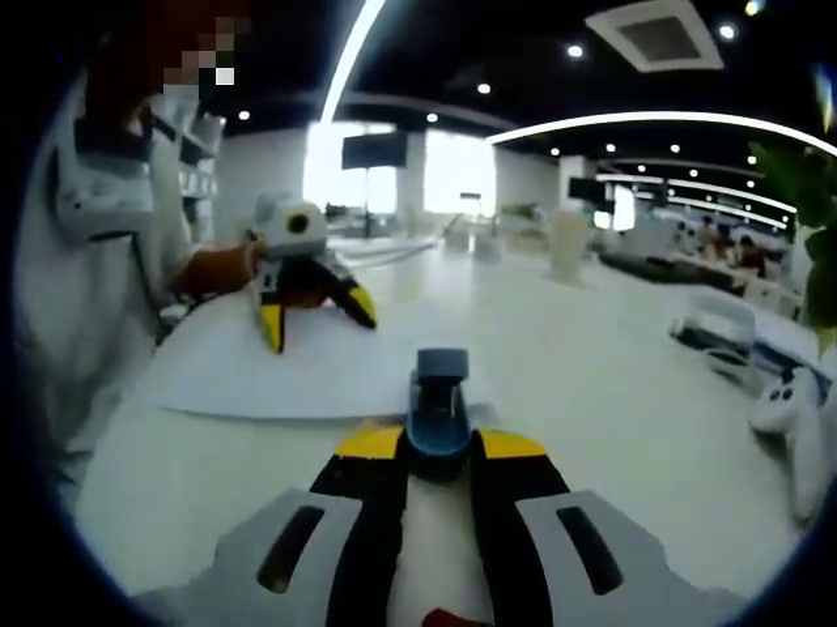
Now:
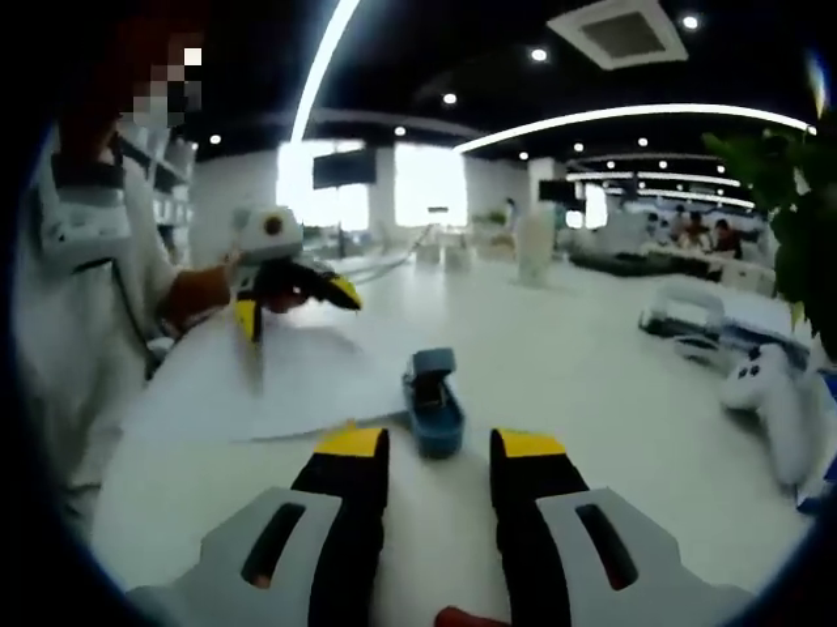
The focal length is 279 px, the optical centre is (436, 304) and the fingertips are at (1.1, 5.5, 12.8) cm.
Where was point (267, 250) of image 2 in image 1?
[290, 246]
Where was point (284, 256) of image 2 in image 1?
[306, 253]
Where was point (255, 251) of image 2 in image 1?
[278, 246]
